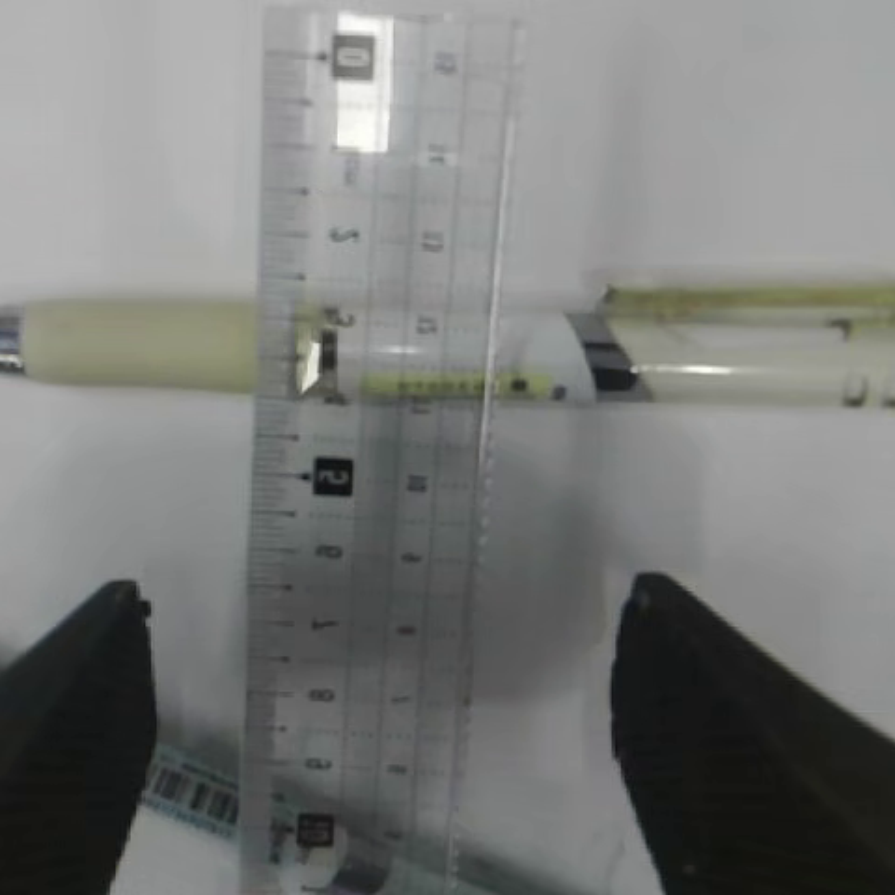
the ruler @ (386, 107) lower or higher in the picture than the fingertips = Higher.
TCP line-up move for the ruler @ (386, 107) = 0.1 cm right, then 6.1 cm up.
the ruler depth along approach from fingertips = 1.4 cm.
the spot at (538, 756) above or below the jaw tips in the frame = Below.
